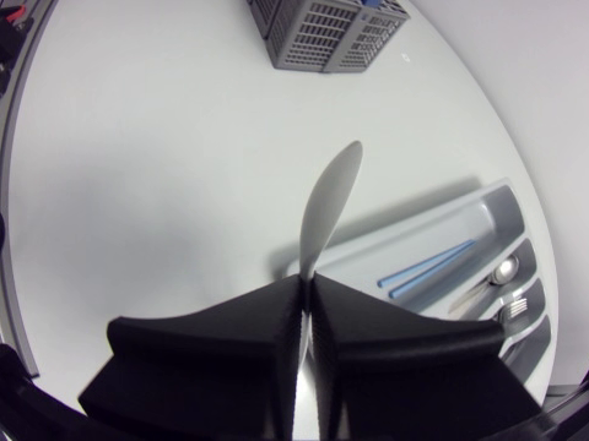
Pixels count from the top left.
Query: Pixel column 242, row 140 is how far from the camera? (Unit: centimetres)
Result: approx. 26.4 centimetres
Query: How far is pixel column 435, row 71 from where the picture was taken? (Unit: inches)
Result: approx. 17.6 inches
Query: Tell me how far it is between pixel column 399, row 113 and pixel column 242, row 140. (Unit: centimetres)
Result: approx. 23.3 centimetres
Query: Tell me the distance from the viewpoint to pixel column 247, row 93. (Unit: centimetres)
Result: approx. 28.3 centimetres
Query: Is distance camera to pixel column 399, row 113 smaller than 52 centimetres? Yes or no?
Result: yes
